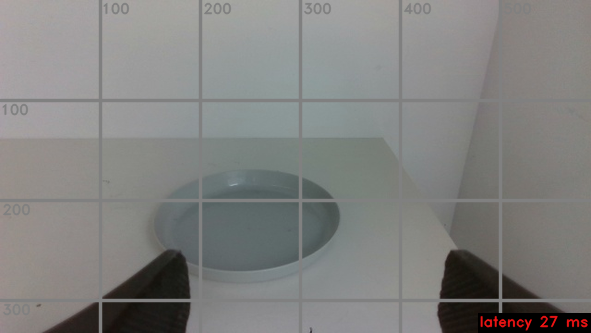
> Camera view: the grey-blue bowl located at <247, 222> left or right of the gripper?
left
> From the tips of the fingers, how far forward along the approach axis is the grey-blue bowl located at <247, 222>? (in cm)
roughly 29.0 cm
